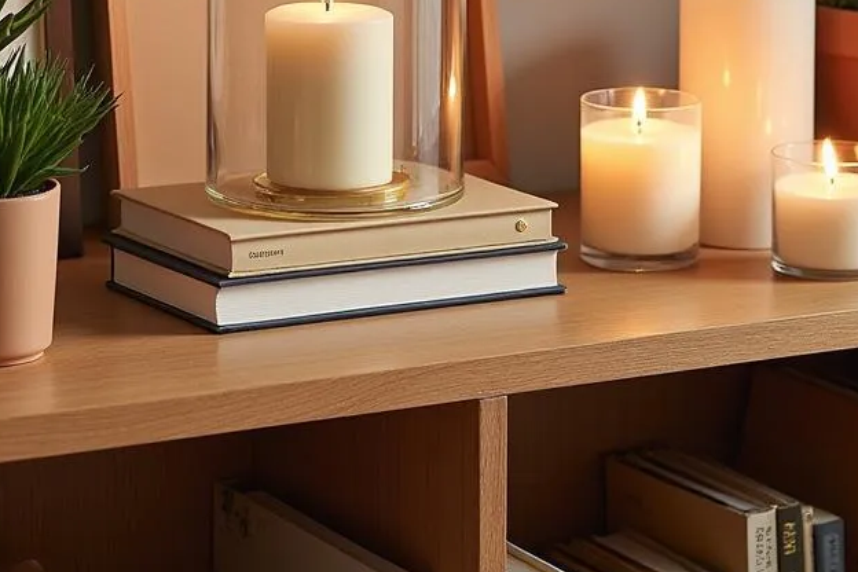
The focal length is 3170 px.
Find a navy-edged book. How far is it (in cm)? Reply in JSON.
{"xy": [329, 282], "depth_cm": 163.5}
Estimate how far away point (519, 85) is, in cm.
194.4
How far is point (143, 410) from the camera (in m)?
1.512
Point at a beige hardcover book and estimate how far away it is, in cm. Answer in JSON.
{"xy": [327, 238], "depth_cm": 163.5}
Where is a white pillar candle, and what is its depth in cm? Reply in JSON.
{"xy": [745, 90], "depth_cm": 182.3}
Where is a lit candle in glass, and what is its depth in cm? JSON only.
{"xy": [330, 92], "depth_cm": 166.7}
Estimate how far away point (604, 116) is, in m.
1.785
